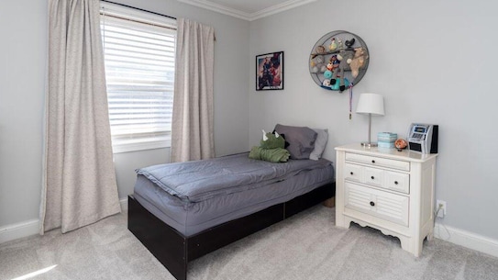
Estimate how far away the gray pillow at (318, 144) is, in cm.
315.6
